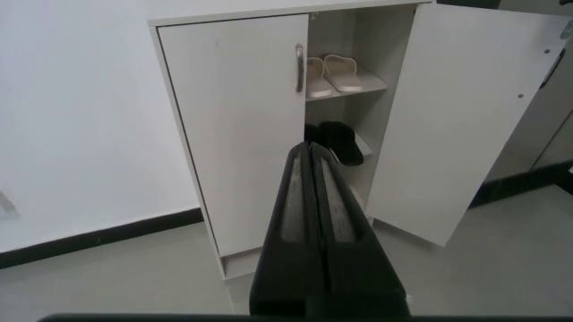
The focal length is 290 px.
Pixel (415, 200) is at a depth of 0.740 m.
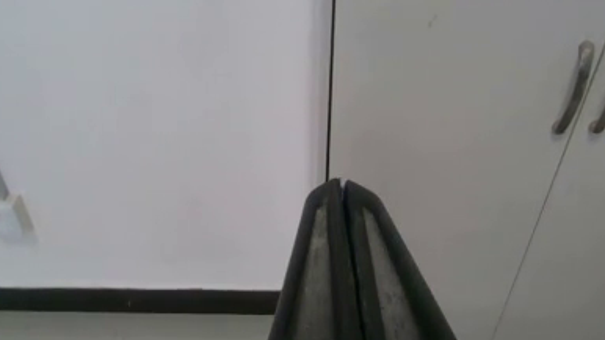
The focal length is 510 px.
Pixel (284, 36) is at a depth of 0.694 m.
